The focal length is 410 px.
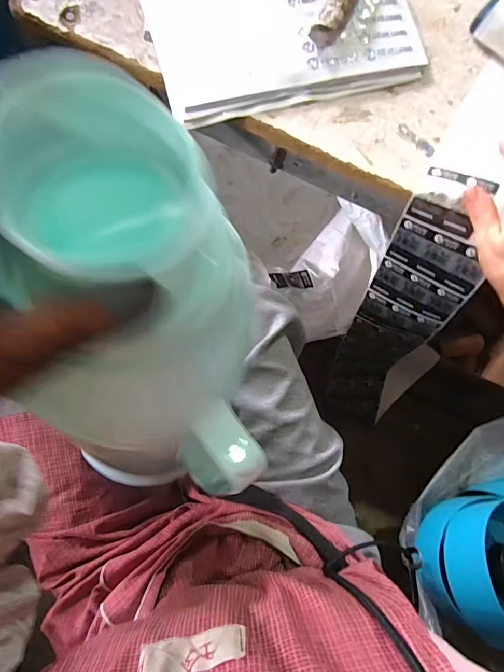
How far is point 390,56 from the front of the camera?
476 mm

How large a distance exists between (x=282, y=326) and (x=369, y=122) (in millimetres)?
218

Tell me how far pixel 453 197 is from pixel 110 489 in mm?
463

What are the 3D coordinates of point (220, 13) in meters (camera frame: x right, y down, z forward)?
(-0.038, -0.320, 0.475)

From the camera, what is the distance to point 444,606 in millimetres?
455

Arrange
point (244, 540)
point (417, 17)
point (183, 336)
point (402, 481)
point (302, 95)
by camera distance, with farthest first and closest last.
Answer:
point (402, 481) → point (417, 17) → point (302, 95) → point (244, 540) → point (183, 336)

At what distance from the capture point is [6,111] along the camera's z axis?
5.36 inches

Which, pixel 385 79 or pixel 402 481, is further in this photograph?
pixel 402 481

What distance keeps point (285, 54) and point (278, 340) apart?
28.3 cm

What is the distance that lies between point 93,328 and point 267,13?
0.473m

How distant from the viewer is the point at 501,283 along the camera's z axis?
37.5cm

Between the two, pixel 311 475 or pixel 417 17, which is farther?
pixel 417 17

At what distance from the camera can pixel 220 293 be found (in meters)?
0.185

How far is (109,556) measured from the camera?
0.382 metres

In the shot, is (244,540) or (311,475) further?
(311,475)

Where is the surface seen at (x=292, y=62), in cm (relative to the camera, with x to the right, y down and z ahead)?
(3.4, -26.0, 45.6)

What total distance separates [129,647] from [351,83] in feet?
1.747

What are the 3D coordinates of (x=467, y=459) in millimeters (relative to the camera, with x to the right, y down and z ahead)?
(292, 179, 566)

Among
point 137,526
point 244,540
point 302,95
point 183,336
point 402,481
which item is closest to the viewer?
point 183,336

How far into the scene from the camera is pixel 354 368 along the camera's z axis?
76.9 centimetres

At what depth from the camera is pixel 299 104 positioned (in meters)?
0.458

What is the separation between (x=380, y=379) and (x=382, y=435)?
228mm

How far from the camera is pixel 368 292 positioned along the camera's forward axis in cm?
55.6
